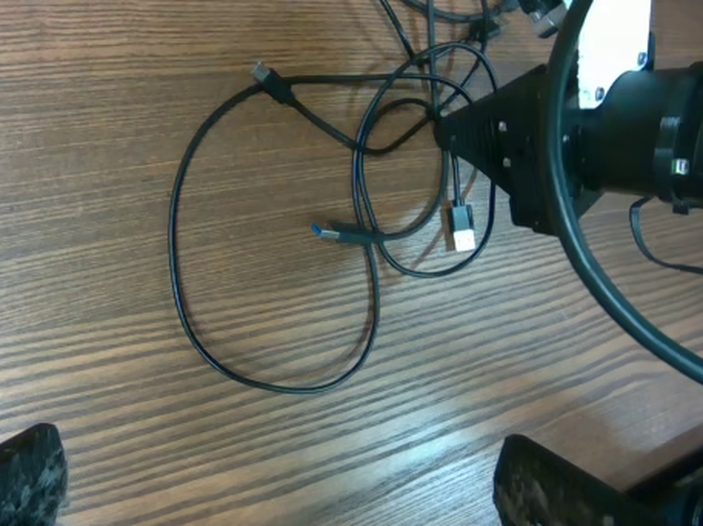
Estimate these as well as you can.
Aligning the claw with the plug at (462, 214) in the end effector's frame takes 115 mm to the right and 34 mm down.
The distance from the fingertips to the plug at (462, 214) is 270 mm.
